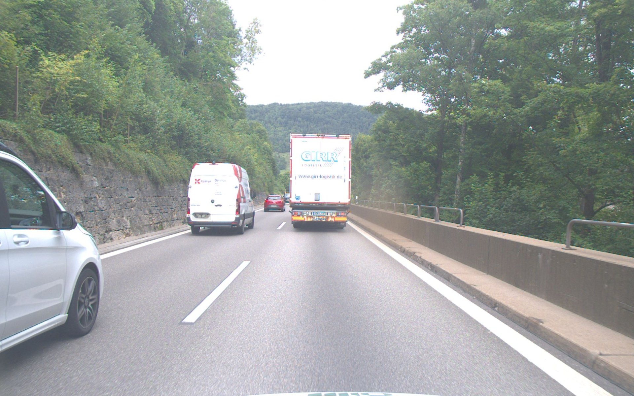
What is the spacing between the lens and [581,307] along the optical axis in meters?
6.53

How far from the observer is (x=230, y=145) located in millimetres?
46095

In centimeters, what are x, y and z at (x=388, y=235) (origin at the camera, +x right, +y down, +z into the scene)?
(235, 137, 1888)

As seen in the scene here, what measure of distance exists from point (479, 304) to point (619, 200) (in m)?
9.43

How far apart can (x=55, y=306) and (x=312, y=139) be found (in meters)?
17.0

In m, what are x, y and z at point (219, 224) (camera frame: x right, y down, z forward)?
(-3.55, 0.97, 18.40)

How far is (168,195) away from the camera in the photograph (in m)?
23.4

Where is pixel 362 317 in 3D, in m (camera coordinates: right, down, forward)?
(0.50, 1.47, 6.69)

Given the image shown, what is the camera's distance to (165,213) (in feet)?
73.1

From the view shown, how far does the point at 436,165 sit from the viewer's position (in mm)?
41471

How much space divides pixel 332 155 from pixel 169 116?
10.6 m

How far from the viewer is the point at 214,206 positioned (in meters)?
18.5

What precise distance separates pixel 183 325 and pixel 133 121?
1661cm

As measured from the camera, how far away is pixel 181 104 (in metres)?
30.5

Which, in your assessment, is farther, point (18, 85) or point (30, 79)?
point (30, 79)

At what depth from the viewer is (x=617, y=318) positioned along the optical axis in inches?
225

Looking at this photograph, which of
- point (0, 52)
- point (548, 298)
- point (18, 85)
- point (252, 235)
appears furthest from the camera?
point (252, 235)

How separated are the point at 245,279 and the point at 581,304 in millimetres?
5448

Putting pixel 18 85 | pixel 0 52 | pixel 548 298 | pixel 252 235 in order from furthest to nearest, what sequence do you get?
pixel 252 235
pixel 18 85
pixel 0 52
pixel 548 298

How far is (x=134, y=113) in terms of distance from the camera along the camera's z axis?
69.4 ft

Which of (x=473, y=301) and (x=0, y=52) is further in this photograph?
(x=0, y=52)

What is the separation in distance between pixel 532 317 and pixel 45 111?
13484 mm

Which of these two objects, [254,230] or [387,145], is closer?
[254,230]
